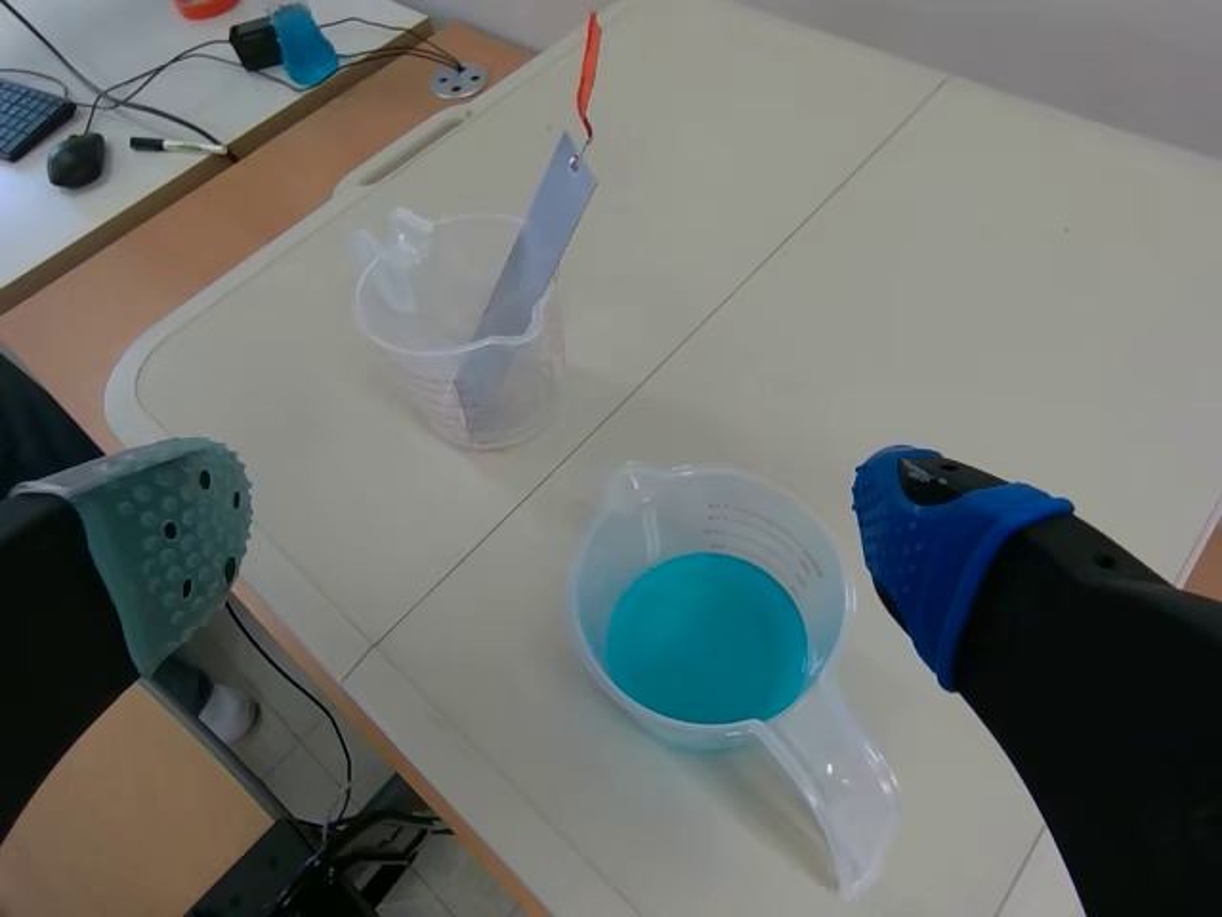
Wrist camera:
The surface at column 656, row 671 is 3.2 cm above the table.
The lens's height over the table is 32.2 cm.
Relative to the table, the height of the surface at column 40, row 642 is 25.1 cm.
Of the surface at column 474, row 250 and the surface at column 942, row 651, the surface at column 942, row 651 is higher.
